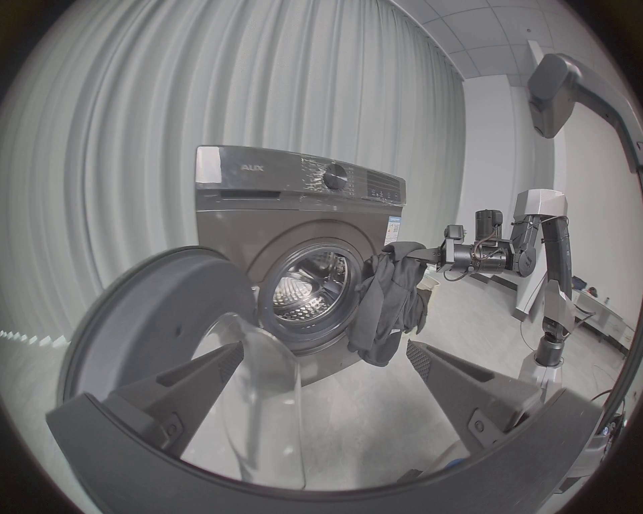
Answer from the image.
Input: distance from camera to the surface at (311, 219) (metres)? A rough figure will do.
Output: 0.40 m
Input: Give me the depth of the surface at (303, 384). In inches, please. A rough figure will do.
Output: 25 in
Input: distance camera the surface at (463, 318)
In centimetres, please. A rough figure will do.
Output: 113 cm
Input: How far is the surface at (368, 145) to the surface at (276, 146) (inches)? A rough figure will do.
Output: 25 in
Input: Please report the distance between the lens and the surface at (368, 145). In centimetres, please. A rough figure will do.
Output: 102 cm
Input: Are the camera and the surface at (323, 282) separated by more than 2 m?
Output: no
